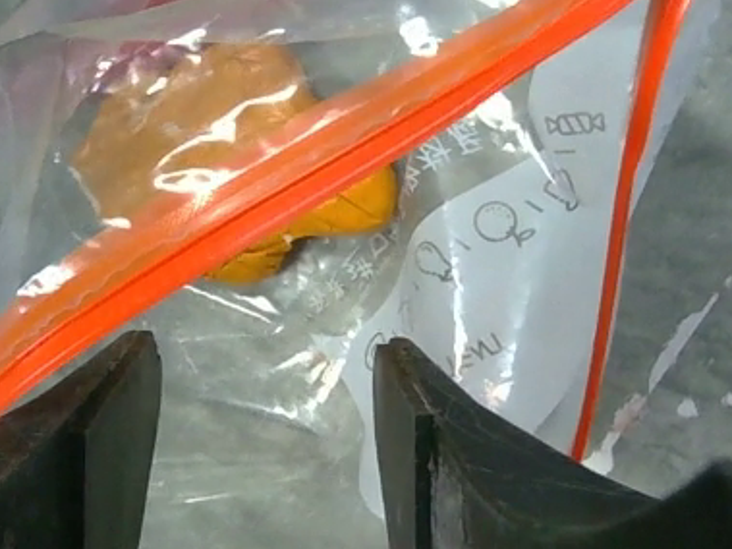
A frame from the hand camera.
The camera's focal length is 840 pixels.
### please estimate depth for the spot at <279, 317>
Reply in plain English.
It's about 8.8 in away.

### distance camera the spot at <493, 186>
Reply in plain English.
About 7.0 in.

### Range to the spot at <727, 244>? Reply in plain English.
I'd estimate 7.2 in.

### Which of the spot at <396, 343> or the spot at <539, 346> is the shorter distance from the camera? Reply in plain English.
That's the spot at <396, 343>.

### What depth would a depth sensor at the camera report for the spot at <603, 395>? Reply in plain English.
Approximately 7.6 in.

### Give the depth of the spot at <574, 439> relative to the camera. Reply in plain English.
7.6 in from the camera.

